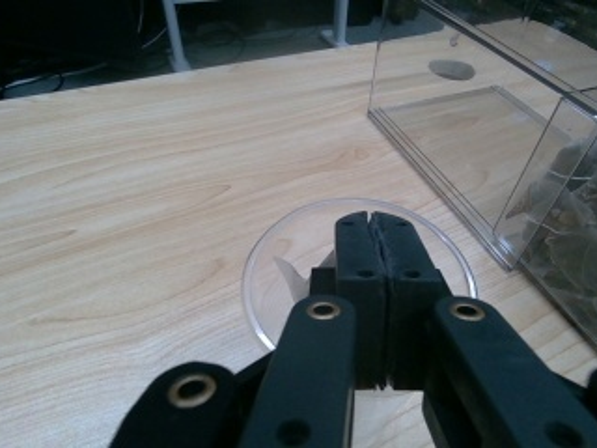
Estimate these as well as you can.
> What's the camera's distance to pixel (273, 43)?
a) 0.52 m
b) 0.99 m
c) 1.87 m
c)
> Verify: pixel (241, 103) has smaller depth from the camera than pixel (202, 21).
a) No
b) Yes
b)
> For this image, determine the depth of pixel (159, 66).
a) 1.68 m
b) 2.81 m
a)
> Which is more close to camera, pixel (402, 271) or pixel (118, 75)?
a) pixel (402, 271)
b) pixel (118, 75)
a)
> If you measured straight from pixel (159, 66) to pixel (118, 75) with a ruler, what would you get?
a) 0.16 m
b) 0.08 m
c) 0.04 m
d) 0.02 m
a)
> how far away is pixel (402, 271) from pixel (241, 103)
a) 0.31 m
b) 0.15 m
a)
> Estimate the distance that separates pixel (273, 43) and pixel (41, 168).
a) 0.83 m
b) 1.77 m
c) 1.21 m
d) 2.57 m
b)
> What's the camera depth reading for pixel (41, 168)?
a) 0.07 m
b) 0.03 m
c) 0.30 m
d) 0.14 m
c)
